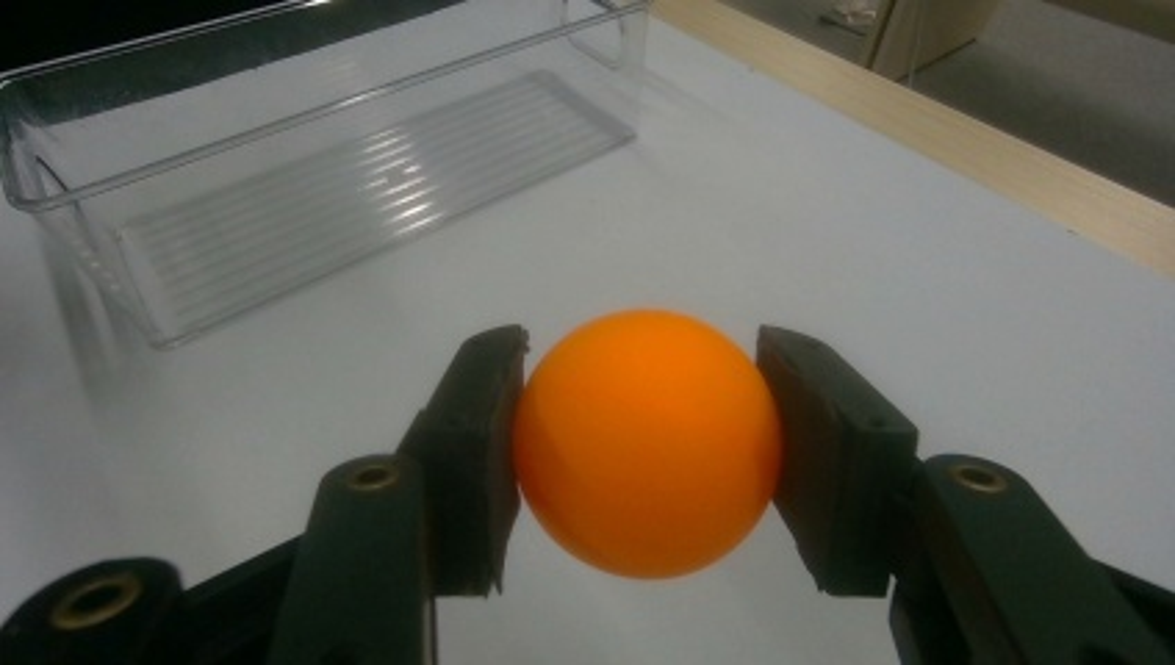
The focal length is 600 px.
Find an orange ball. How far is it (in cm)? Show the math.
Location: (647, 422)
Opposite edges: (552, 350), (740, 538)
Size in pixels = sqrt((740 - 552)**2 + (538 - 350)**2) = 266 px
True size ~ 3.6 cm
Distance from the camera = focal length * true size / size in pixels = 600 * 3.6 / 266 = 8.1 cm
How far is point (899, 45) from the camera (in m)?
1.562
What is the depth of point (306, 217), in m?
0.286
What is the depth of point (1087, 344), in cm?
24.3
